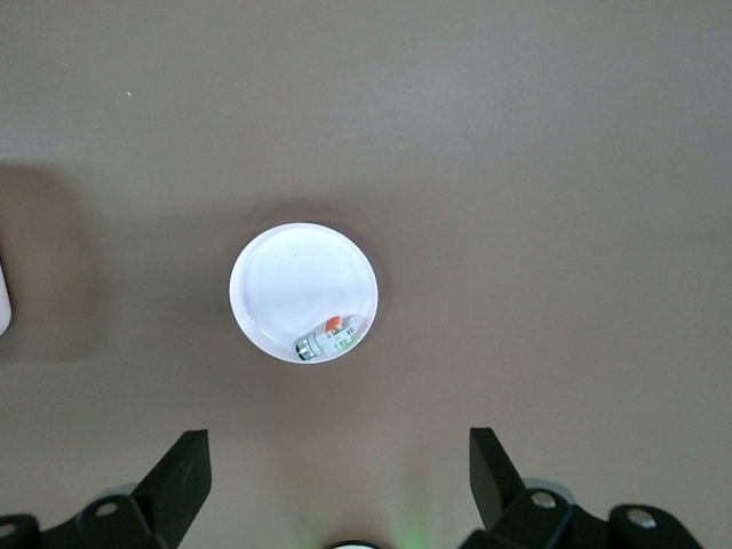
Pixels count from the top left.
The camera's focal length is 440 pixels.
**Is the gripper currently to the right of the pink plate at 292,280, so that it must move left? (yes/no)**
Yes.

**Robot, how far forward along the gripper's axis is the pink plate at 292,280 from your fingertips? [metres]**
0.40

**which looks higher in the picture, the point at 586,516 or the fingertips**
The fingertips.

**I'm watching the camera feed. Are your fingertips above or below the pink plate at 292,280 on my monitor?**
Below.

